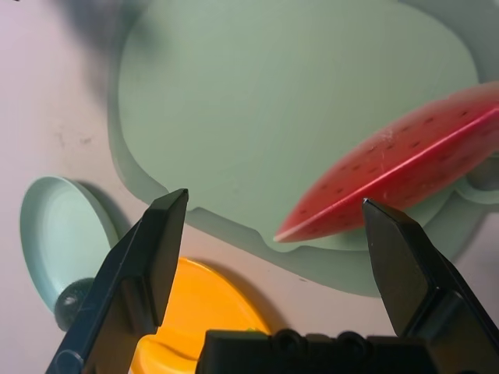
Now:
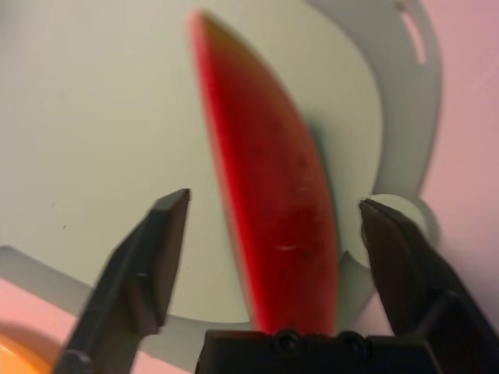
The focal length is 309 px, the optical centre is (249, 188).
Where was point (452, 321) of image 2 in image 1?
on the gripper
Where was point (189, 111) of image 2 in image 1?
[314, 99]
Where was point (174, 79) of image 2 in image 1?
[301, 78]
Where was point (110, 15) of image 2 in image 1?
[251, 41]
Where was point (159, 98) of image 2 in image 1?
[291, 93]
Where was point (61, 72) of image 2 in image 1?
[221, 86]
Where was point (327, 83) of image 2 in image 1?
[423, 60]
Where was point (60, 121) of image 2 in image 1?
[223, 120]
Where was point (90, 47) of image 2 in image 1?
[239, 66]
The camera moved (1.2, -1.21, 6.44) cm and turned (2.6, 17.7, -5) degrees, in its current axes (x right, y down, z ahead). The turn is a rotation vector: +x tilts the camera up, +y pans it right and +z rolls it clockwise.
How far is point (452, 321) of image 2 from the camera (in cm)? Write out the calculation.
Same point in image 1: it moves with the camera, so can't triangulate
Estimated depth ≈ 7.3 cm
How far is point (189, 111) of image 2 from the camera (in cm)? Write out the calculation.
Same point in image 1: (314, 99)
Lens distortion: small
Without the rotation = (314, 99) rotated by (-2.6, -17.7, 5) degrees = (224, 117)
Disparity in x = 224 - 189 = 35 px
Pixels from centre = 224 - 249 = -25 px
Depth = (focal length × move right - pixels from centre × move ahead) / disparity = (309 × 1.2 - (-25) × 6.44) / 35 = (370.8 - (-161)) / 35 = 531.8 / 35 = 15.2 cm
